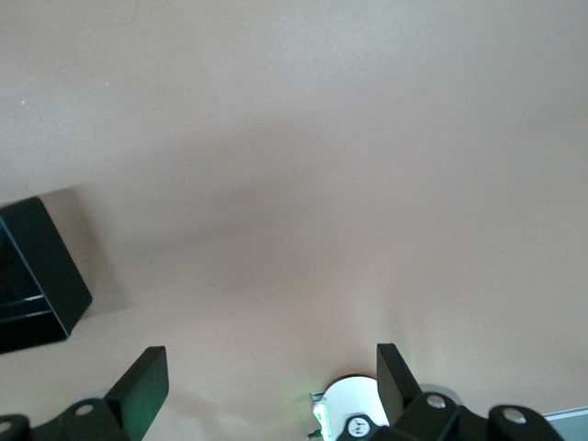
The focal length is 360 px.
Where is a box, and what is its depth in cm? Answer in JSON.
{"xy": [60, 302], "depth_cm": 57.8}
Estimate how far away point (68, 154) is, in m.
0.586
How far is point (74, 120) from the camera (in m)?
0.566
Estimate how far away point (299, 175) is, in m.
0.600
